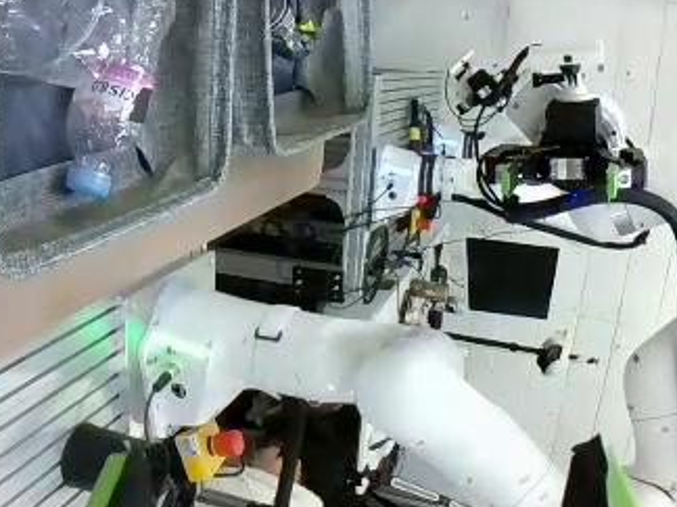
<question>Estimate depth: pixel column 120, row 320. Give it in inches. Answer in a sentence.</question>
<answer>From the viewpoint of this photo, pixel column 120, row 320 is 35.4 in away.</answer>
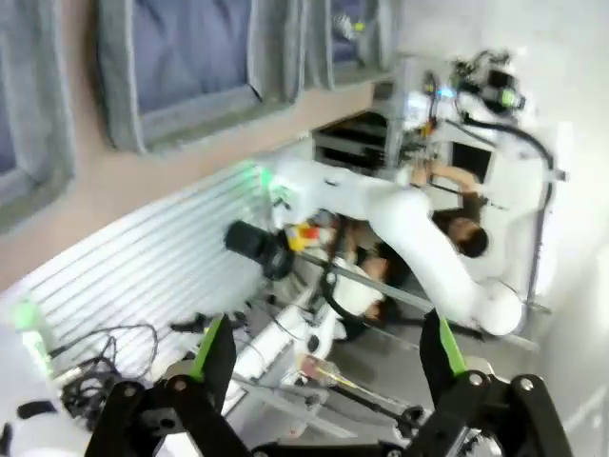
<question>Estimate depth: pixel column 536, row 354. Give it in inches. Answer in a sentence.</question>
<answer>From the viewpoint of this photo, pixel column 536, row 354 is 122.7 in away.</answer>
